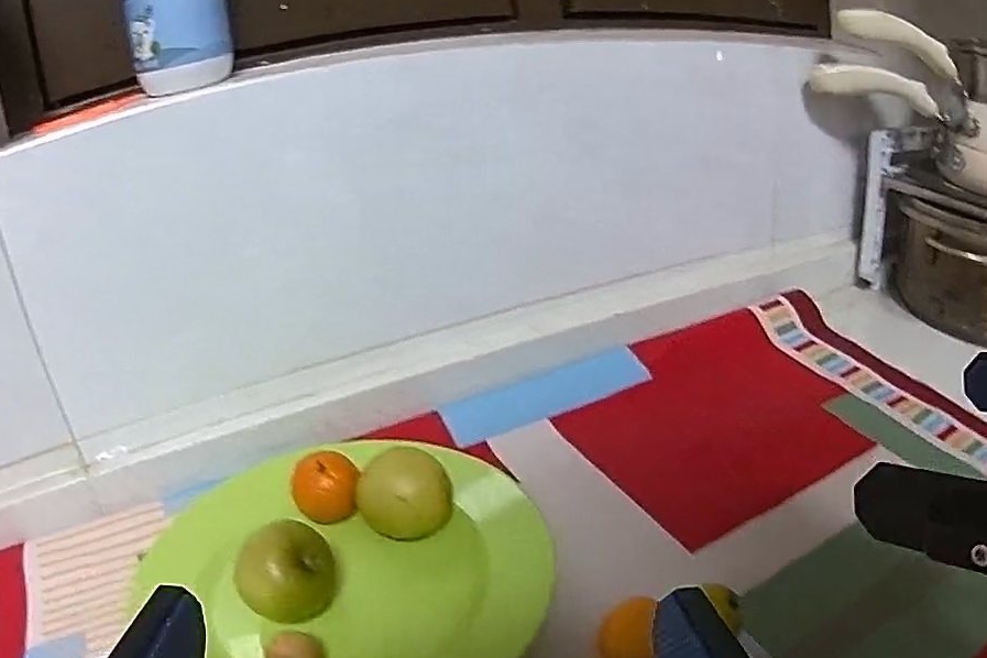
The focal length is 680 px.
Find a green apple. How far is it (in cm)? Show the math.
Position in the image: (285, 569)
Endpoints: (249, 535), (324, 610)
Apparent span = √((324 − 249)² + (610 − 535)²) = 106 px
True span ≈ 5.0 cm
Distance = focal length × true span / apparent span = 680 × 5.0 / 106 = 32.1 cm
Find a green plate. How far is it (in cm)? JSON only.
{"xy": [426, 623], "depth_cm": 30.8}
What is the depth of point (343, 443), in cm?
41.9
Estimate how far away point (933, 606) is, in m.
0.260
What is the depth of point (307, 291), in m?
0.406
